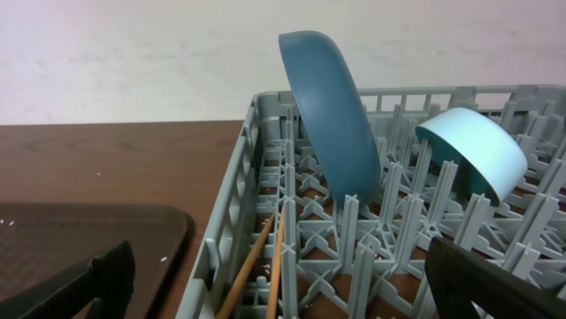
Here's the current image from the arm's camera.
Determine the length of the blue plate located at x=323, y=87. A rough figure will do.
6 in

